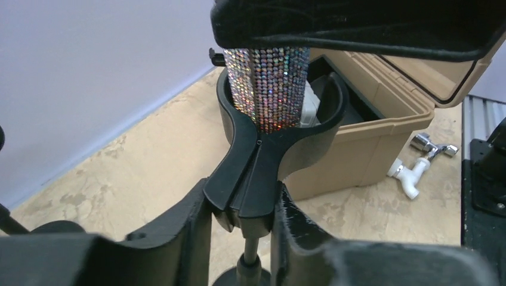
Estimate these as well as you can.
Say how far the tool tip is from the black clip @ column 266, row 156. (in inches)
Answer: 1.2
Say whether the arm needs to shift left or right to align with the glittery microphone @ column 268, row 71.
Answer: right
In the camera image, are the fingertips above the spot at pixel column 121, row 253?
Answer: yes
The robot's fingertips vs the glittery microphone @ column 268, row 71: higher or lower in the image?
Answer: lower
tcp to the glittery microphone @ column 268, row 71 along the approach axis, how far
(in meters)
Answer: 0.015
